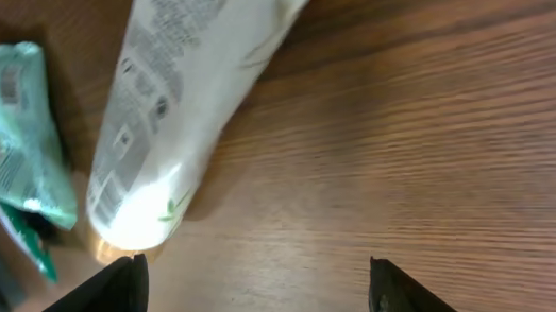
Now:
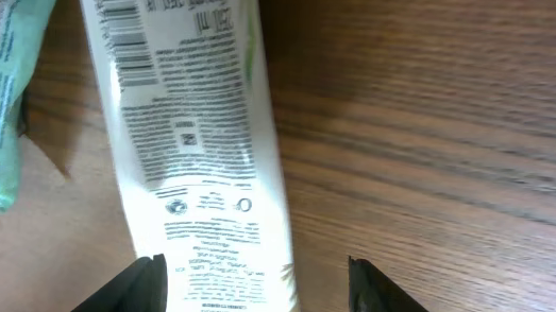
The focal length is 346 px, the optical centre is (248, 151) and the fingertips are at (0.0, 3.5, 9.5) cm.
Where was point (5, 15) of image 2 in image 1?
[19, 80]
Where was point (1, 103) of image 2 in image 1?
[34, 140]
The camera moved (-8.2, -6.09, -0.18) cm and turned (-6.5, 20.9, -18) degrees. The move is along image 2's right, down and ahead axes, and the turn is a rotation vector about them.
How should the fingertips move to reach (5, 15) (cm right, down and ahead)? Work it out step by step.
In image 1: (19, 80)
Lens distortion: small
With the camera's turn undone = (19, 80) rotated by (6.5, -20.9, 18) degrees = (-190, -129)
Parallax in x = -190 − 5 = -195 px
Pixels from centre = -190 − 248 = -438 px
Depth = (focal length × move right − pixels from centre × move ahead) / parallax = (346 × (-8.2) − (-438) × (-0.18)) / (-195) = (-2837.2 − 78.84) / (-195) = -2916.04 / (-195) = 15.0 cm
Right of the camera ≈ -10.7 cm
Down from the camera ≈ -6.0 cm
Offset = (right, down, depth) − fingertips = (-10.7, -6.0, 15.0) − (0.0, 3.5, 9.5) = (-10.7, -9.5, 5.5) cm
Between the fingers? no
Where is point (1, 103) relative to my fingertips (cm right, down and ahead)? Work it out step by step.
In image 1: (34, 140)
Lens distortion: small
With the camera's turn undone = (34, 140) rotated by (6.5, -20.9, 18) degrees = (-183, -32)
Parallax in x = -183 − 1 = -184 px
Pixels from centre = -183 − 248 = -431 px
Depth = (focal length × move right − pixels from centre × move ahead) / parallax = (346 × (-8.2) − (-431) × (-0.18)) / (-184) = (-2837.2 − 77.58) / (-184) = -2914.78 / (-184) = 15.8 cm
Right of the camera = (x − centre x) × depth / focal length = (1 − 248) × 15.8 / 346 = -11.3 cm
Down from the camera = (y − centre y) × depth / focal length = (103 − 151) × 15.8 / 346 = -2.2 cm
Offset = (right, down, depth) − fingertips = (-11.3, -2.2, 15.8) − (0.0, 3.5, 9.5) = (-11.3, -5.7, 6.3) cm
Between the fingers? no
